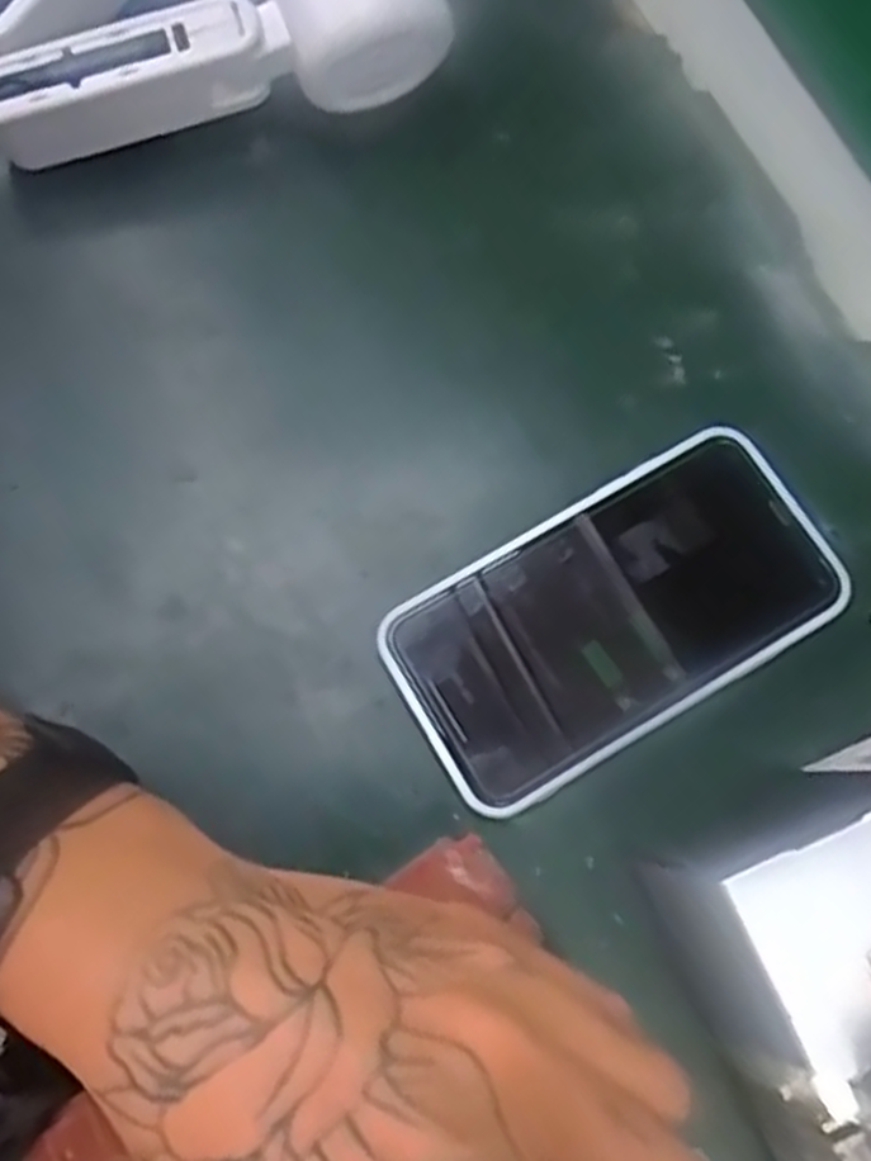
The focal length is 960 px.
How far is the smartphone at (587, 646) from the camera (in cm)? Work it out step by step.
Edge pixels: (421, 729), (796, 498)
Actual size across the view ≈ 14.5 cm
Size in pixels = √((796 − 421)² + (729 − 498)²) = 440 px
Depth = focal length × actual size / size in pixels = 960 × 14.5 / 440 = 31.6 cm
